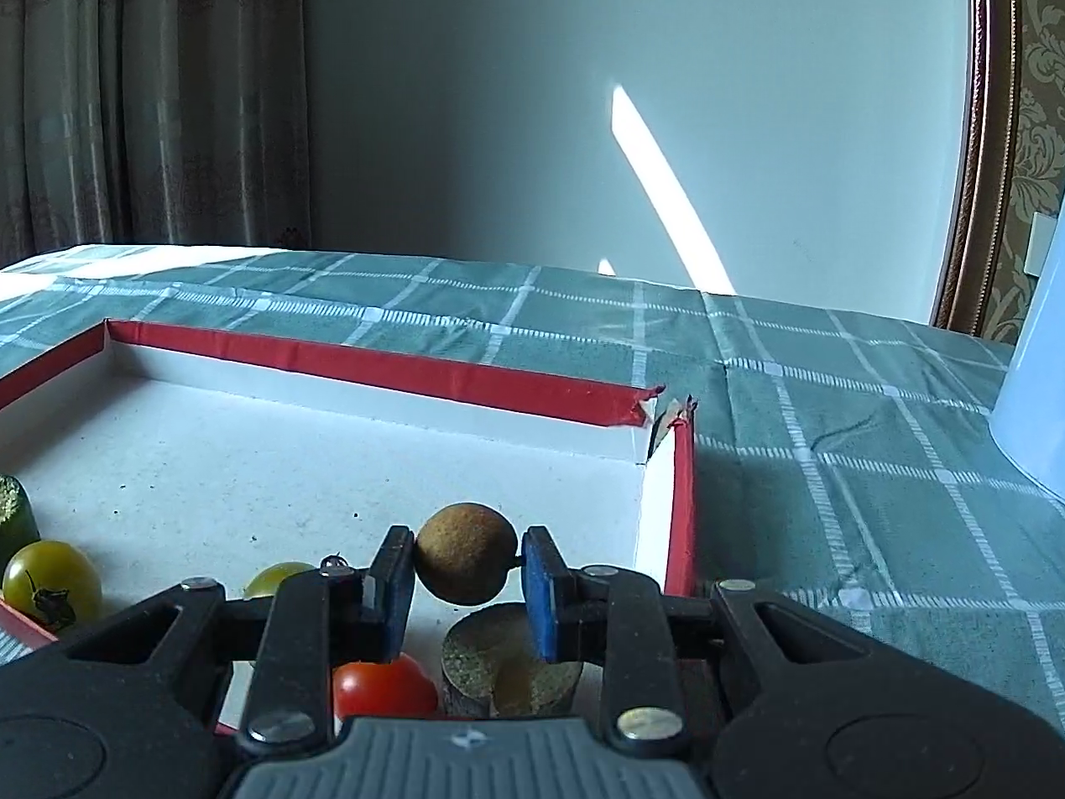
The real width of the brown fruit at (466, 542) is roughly 0.021m.
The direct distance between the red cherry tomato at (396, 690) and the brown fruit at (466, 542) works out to 0.048m.
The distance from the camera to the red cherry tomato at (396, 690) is 0.145m.
